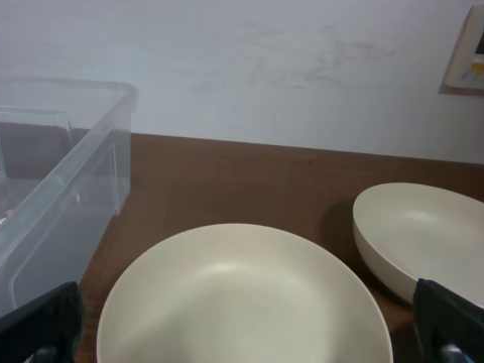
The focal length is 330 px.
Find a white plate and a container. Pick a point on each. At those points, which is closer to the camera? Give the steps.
White plate: at (236, 293), depth ≈ 31.0 cm
Container: at (25, 136), depth ≈ 43.0 cm
Compare the depths: 31.0 < 43.0
Answer: white plate
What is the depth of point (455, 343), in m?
0.08
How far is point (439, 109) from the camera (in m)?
0.58
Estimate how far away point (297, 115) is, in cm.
59.9
